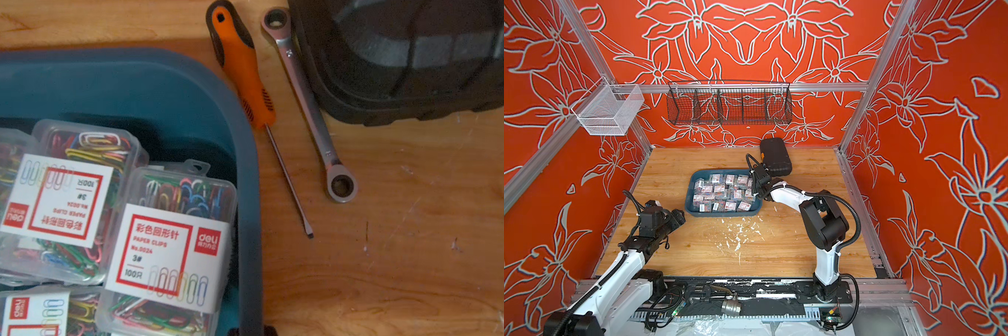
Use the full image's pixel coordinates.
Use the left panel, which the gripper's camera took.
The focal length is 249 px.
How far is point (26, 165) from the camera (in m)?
0.127
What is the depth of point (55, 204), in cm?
12.2
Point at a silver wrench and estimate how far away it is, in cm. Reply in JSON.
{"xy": [308, 103], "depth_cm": 16.6}
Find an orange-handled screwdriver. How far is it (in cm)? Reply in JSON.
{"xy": [243, 71], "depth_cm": 16.0}
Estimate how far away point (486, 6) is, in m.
0.101
